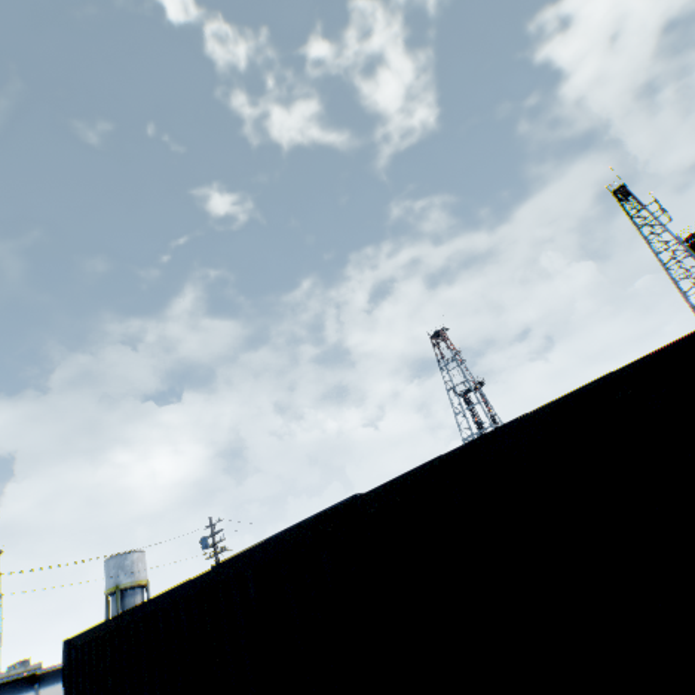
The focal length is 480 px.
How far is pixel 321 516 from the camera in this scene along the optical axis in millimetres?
4361

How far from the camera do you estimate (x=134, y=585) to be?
45976mm

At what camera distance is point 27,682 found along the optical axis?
12.8 m

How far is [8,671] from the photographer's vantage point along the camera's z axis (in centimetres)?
6781

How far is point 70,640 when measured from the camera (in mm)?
7715
